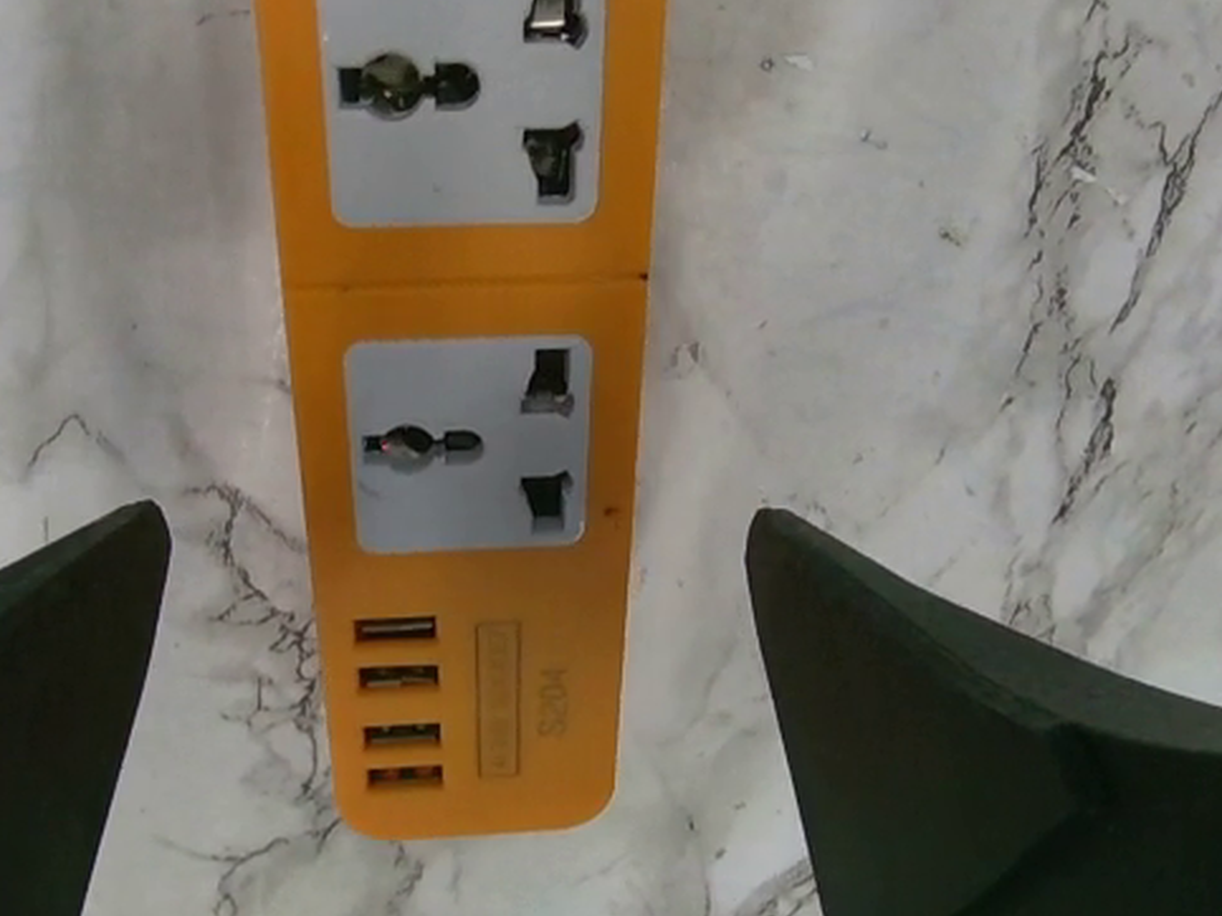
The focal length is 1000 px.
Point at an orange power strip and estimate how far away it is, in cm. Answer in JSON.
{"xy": [474, 654], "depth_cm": 15.7}
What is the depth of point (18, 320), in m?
0.161
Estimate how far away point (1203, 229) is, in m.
0.167
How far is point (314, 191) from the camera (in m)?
0.124
